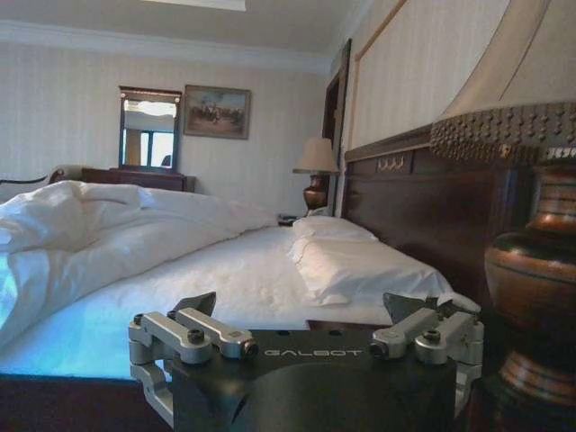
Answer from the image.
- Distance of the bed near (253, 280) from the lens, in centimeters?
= 119.0
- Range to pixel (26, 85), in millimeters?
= 4130
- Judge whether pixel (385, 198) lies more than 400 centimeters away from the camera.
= no
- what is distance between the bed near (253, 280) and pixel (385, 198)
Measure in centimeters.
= 95.8
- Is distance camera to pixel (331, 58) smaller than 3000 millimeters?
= no
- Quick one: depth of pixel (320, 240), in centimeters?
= 148.6
